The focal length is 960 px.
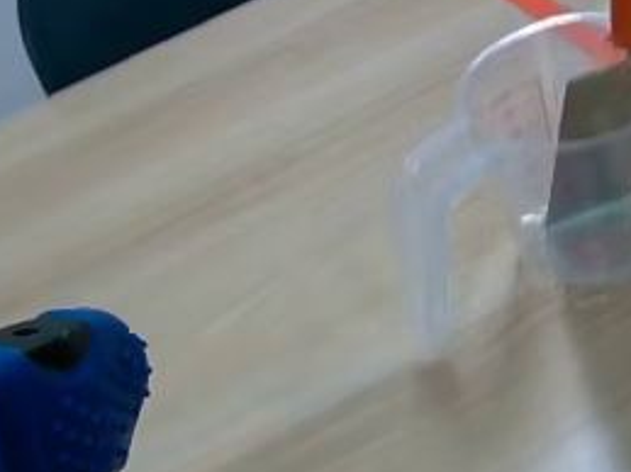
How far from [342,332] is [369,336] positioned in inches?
0.53

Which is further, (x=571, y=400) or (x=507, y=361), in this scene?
(x=507, y=361)

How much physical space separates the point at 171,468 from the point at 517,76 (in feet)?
0.71

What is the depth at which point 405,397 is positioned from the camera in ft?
1.25

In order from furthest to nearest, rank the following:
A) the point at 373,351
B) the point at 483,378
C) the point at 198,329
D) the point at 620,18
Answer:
the point at 198,329
the point at 373,351
the point at 483,378
the point at 620,18

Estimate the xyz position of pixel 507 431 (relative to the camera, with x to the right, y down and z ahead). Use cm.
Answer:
(7.3, 7.4, 35.2)

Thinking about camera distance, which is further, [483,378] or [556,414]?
[483,378]

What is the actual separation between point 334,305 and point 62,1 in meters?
0.38

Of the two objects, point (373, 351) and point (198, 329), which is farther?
point (198, 329)

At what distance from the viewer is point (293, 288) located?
457 mm

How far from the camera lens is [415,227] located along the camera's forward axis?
0.37m

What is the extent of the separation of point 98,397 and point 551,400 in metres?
0.28

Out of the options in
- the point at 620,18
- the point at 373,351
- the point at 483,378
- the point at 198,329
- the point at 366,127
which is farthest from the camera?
the point at 366,127

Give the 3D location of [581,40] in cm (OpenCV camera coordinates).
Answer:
(11.1, -8.2, 39.5)

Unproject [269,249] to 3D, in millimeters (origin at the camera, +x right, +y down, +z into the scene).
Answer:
(-22, 7, 486)

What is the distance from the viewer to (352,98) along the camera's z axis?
56.9 centimetres

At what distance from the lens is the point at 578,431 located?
1.118 feet

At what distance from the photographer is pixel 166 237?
52.2cm

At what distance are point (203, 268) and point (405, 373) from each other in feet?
0.46

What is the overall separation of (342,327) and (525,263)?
0.09 metres

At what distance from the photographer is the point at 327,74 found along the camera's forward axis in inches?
23.55

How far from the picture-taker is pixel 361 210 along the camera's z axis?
0.48 metres

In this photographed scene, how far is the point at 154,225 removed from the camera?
0.54m
